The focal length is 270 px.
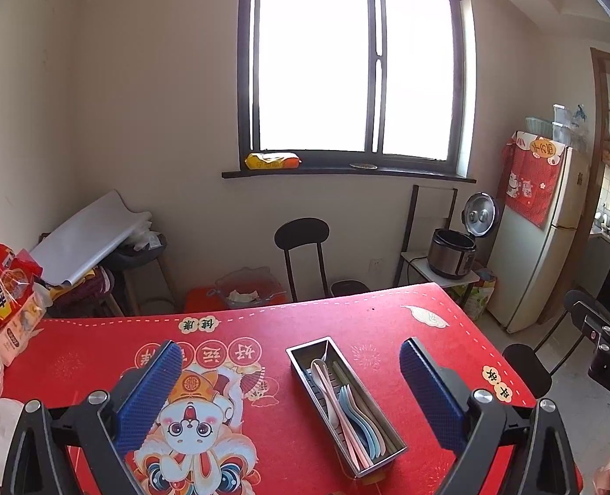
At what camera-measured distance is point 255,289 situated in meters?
1.363

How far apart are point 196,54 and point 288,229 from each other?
907 mm

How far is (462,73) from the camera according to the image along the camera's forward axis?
1298 mm

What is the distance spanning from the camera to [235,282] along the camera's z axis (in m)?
1.356

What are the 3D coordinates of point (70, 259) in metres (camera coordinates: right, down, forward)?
(-0.812, 0.026, 0.678)

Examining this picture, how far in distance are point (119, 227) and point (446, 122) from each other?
195.8cm

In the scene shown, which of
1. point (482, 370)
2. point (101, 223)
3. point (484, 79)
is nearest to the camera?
point (482, 370)

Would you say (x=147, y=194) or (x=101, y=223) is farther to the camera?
(x=147, y=194)

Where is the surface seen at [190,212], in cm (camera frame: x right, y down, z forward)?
(-53.8, -17.2, 119.6)

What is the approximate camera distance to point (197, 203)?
119.0 cm

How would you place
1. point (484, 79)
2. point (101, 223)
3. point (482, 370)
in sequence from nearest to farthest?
1. point (482, 370)
2. point (101, 223)
3. point (484, 79)

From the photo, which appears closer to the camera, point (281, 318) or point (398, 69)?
point (281, 318)

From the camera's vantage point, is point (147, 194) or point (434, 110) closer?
point (147, 194)

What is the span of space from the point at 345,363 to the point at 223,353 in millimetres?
258

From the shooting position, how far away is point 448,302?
27.63 inches

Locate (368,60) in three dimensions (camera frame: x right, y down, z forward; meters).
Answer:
(0.358, -1.017, 1.177)

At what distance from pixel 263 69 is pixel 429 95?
1015 mm

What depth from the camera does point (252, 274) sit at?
1391 mm

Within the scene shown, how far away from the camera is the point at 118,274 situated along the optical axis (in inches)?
37.02

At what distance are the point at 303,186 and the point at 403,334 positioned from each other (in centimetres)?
89.0

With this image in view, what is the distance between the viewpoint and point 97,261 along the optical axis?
2.392 ft

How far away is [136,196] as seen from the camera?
109.2cm

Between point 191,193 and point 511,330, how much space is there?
224.7 centimetres
